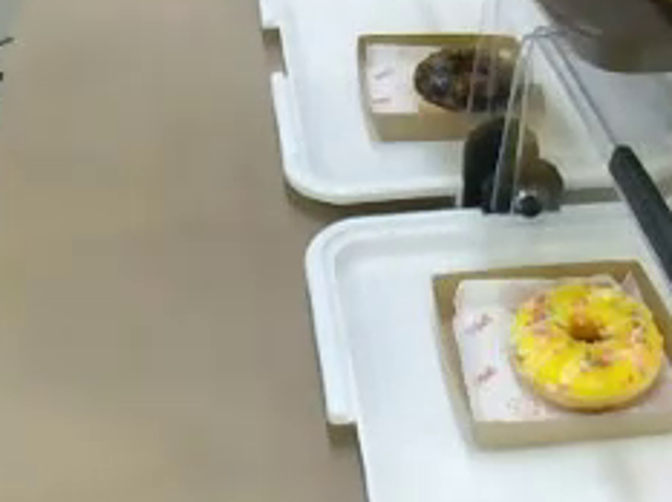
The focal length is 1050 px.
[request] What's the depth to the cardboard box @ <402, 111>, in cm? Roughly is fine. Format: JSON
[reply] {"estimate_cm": 81}
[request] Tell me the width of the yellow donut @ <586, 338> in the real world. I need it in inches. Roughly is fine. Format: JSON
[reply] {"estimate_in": 4}
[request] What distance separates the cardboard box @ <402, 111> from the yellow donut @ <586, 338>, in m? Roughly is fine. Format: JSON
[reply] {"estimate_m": 0.28}
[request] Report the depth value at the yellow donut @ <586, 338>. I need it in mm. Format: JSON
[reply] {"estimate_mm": 616}
